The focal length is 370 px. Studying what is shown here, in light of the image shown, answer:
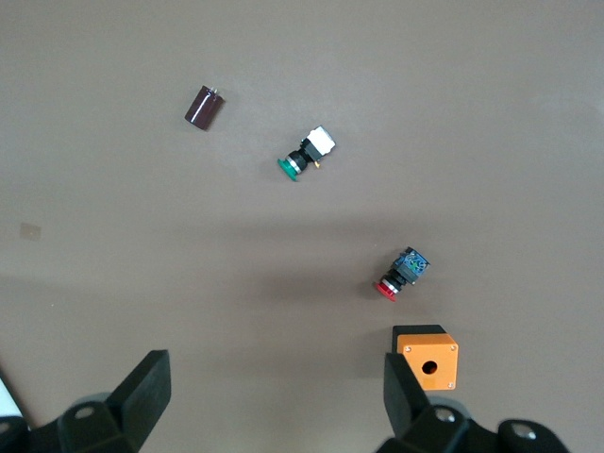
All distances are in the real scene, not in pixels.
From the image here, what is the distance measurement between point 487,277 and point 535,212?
118 millimetres

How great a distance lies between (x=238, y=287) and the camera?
1.816 feet

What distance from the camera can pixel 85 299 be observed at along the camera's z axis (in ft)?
1.822

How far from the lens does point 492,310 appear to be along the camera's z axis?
563mm

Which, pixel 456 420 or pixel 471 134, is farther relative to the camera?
pixel 471 134

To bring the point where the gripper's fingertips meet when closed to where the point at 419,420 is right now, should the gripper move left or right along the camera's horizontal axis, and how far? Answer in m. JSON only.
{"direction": "right", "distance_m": 0.044}

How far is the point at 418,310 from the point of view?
0.562 meters

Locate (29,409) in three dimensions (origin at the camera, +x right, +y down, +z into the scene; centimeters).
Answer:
(-44.6, 29.4, 58.8)

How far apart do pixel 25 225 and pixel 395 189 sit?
54.7 centimetres

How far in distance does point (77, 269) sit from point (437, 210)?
0.544m

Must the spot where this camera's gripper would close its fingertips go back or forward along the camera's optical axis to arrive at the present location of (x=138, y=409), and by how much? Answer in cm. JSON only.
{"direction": "back", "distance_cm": 4.2}

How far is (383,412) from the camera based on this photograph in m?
0.594

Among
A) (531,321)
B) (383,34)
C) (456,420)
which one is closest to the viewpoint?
(456,420)

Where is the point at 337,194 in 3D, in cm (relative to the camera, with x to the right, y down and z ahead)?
(4.8, -4.8, 52.9)

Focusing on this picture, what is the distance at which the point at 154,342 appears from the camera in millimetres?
569

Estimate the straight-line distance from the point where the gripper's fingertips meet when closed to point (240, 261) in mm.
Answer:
392

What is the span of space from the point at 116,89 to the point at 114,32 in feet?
0.239

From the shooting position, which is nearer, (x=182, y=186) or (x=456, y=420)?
(x=456, y=420)

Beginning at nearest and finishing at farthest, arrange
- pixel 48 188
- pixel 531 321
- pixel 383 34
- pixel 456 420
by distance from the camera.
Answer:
1. pixel 456 420
2. pixel 383 34
3. pixel 48 188
4. pixel 531 321

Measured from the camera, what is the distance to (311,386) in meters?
0.585

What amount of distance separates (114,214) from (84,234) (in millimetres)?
56

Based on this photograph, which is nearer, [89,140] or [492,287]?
[89,140]

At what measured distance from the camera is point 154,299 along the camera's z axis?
55.6 cm

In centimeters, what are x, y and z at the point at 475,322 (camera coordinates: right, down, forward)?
(26.6, 14.7, 56.6)

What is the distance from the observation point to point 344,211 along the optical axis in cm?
53.4

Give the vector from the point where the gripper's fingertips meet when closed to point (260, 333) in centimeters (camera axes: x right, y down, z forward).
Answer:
(-5.8, 10.4, 40.3)

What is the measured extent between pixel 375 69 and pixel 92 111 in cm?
39.7
